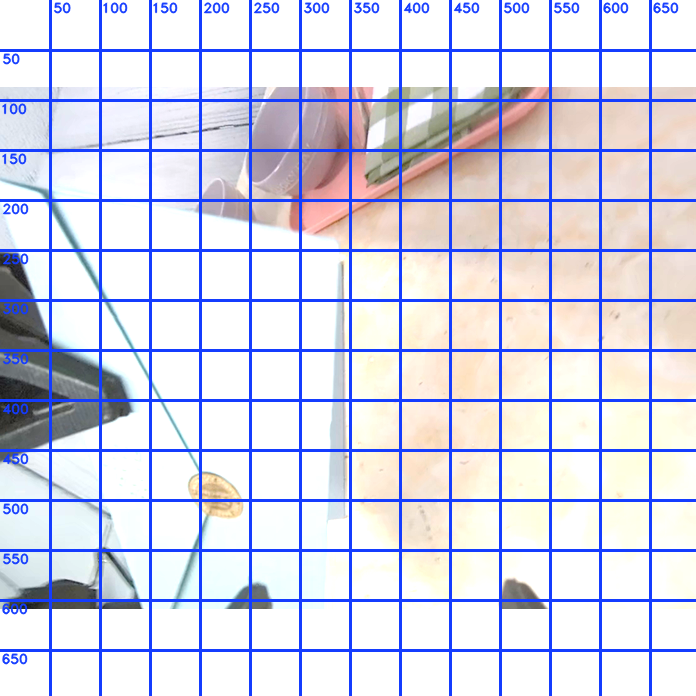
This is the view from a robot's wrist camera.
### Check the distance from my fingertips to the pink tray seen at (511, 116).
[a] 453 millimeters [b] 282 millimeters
[b]

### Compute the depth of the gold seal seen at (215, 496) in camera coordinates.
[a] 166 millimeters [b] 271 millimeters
[a]

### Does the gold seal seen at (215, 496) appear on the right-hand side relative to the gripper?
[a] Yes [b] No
[b]

